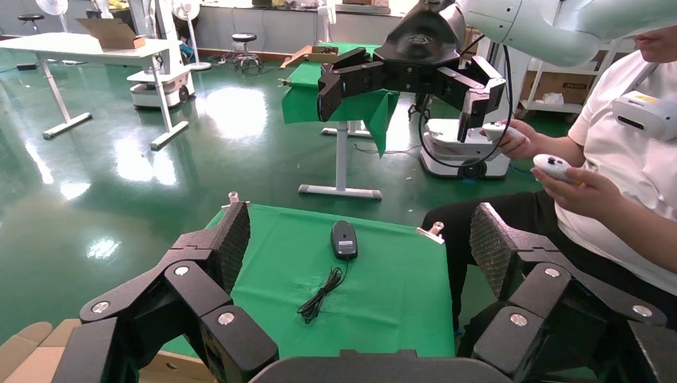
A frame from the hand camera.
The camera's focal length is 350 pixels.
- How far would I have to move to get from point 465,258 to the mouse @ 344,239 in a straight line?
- 0.32m
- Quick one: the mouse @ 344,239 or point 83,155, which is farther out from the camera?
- Point 83,155
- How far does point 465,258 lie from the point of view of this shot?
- 0.89m
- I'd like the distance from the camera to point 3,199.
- 2.47m
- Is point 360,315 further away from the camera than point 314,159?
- No
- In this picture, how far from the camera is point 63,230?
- 2.22m
